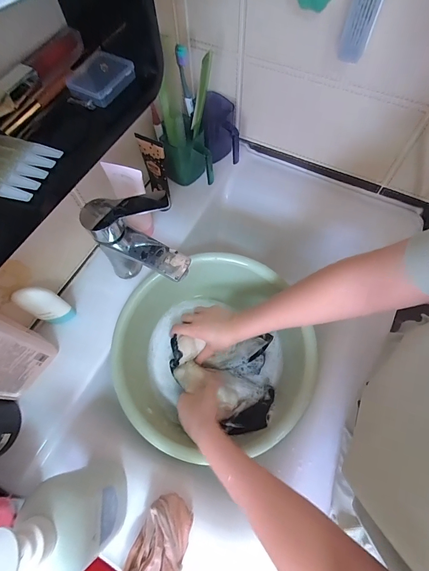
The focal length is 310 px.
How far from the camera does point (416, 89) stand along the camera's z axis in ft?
1.40

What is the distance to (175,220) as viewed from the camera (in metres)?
0.59

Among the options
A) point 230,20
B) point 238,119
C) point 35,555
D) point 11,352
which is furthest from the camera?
point 238,119

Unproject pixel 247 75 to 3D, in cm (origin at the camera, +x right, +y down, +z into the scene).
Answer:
(5.7, -35.9, 52.9)

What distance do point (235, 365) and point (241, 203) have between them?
333mm

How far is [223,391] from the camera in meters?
0.51

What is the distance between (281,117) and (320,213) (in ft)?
0.64

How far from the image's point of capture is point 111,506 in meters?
0.35

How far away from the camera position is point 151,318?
642 millimetres

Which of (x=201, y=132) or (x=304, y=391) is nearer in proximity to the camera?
(x=304, y=391)

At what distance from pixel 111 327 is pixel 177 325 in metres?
0.11

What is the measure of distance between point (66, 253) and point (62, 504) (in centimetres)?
34.2

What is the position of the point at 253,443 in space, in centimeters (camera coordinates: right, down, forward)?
(5.7, 23.2, 45.3)

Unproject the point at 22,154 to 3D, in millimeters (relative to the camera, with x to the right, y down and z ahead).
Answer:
(-167, -114, 270)

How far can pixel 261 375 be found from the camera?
55.4cm

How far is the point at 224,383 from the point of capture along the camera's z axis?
1.724 ft

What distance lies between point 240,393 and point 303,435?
12.4 cm

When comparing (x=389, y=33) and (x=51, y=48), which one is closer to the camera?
(x=51, y=48)

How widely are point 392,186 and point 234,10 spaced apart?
390 millimetres

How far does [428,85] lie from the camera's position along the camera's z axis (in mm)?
418

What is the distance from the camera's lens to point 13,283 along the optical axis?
422 millimetres

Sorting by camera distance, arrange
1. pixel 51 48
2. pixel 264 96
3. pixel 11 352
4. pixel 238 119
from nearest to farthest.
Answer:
pixel 51 48 → pixel 11 352 → pixel 264 96 → pixel 238 119

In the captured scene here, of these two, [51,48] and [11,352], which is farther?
[11,352]
